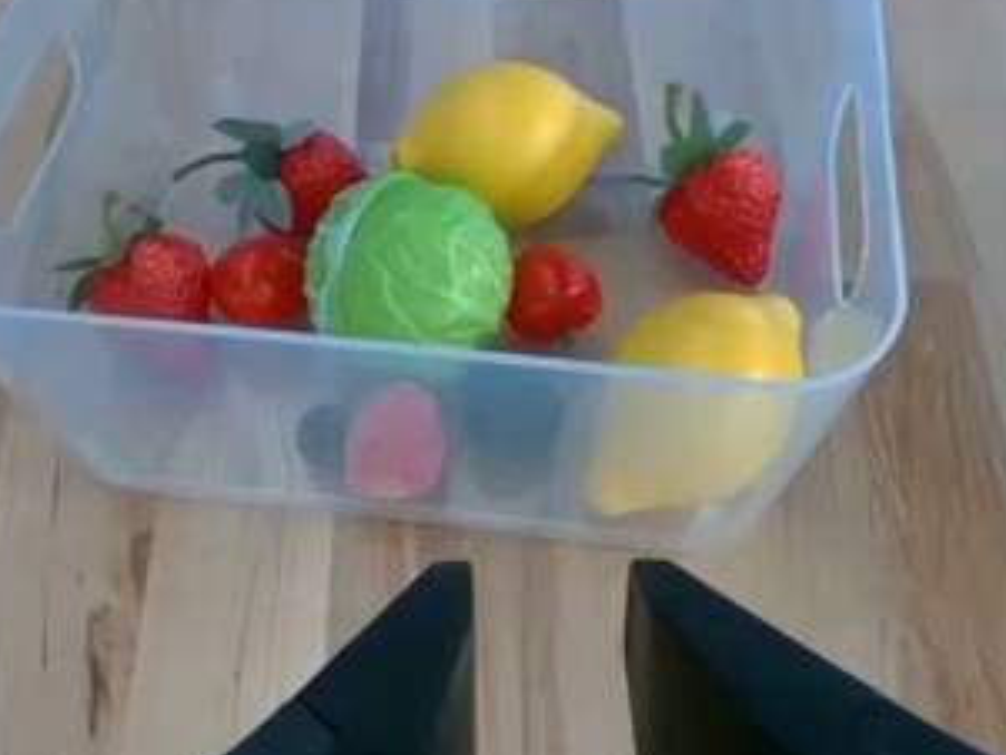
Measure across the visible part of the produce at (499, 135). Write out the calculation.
Physical size ≈ 4.6 cm
Endpoints: (433, 93), (579, 186)
Apparent size = √((579 - 433)² + (186 - 93)²) = 173 px
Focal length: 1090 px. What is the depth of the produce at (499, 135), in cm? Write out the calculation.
Depth = focal length · physical size / apparent size = 1090 · 4.6 / 173 = 29.0 cm
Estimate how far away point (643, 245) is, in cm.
30.9
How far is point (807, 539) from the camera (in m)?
0.26
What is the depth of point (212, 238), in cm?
31.6
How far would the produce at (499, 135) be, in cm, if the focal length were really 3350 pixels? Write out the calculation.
Depth = focal length · physical size / apparent size = 3350 · 4.6 / 173 = 89.1 cm
